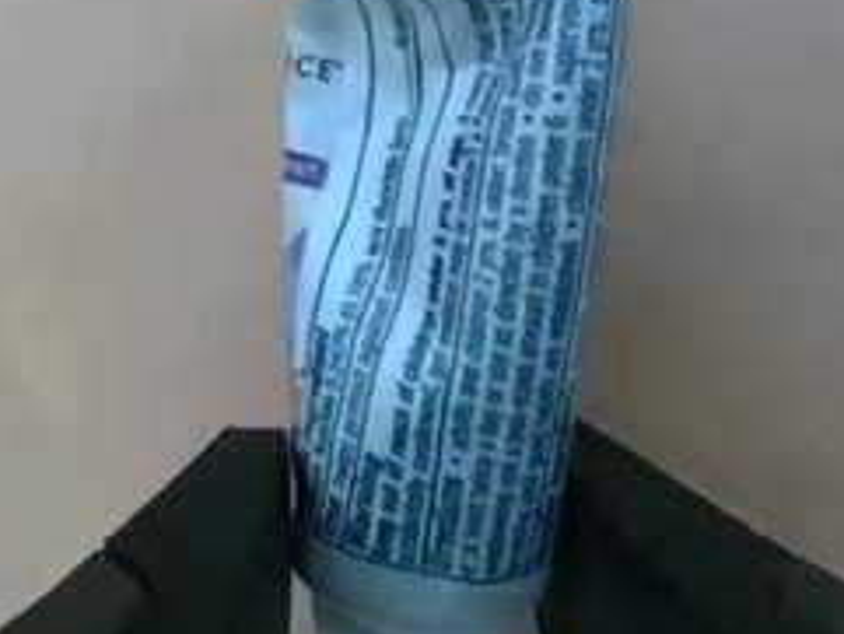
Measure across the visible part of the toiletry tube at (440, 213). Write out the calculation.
Actual span ~ 2.5 cm
Edge pixels: (284, 212), (596, 214)
Span in pixels = sqrt((596 - 284)**2 + (214 - 212)**2) = 312 px
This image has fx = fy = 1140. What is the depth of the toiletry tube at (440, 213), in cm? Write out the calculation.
Depth = focal length * actual span / span in pixels = 1140 * 2.5 / 312 = 9.1 cm
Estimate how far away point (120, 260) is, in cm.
13.0
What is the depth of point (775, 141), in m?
0.11
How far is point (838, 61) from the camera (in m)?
0.11
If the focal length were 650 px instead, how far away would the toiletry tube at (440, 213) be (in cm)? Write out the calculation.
Depth = focal length * actual span / span in pixels = 650 * 2.5 / 312 = 5.2 cm
